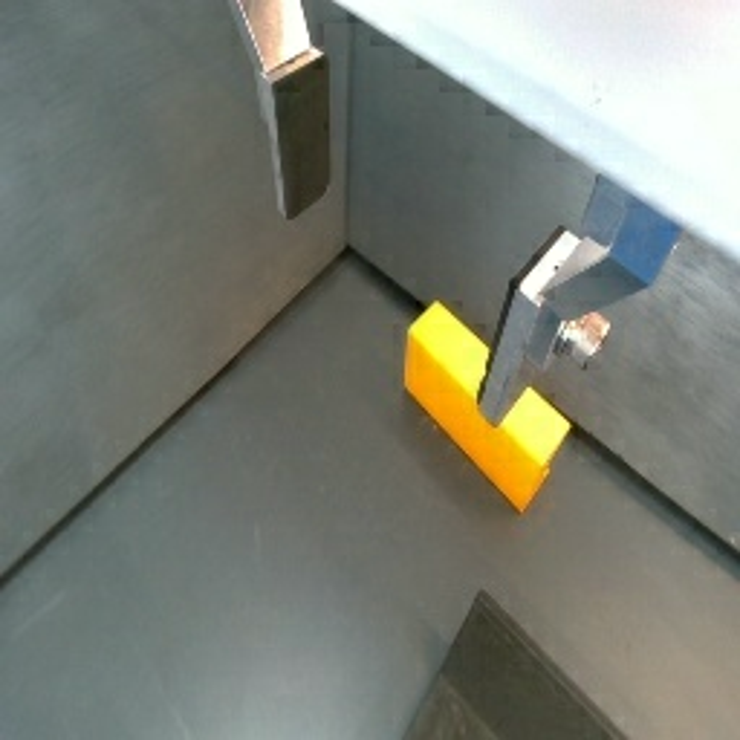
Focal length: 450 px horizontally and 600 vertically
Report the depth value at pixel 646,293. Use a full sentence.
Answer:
The range from the camera to pixel 646,293 is 275mm.
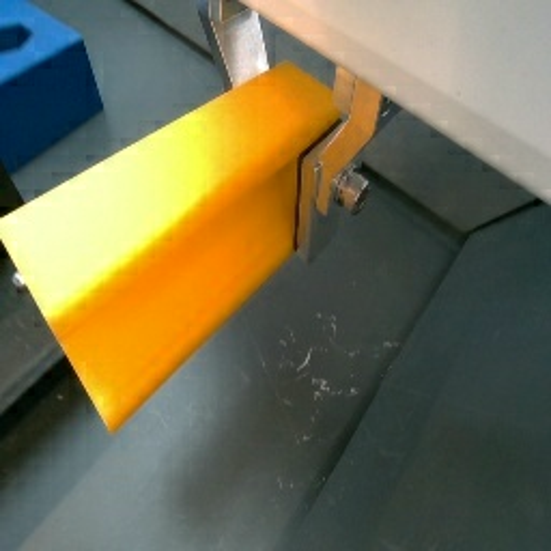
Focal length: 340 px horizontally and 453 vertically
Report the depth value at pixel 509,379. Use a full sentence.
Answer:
The range from the camera to pixel 509,379 is 141mm.
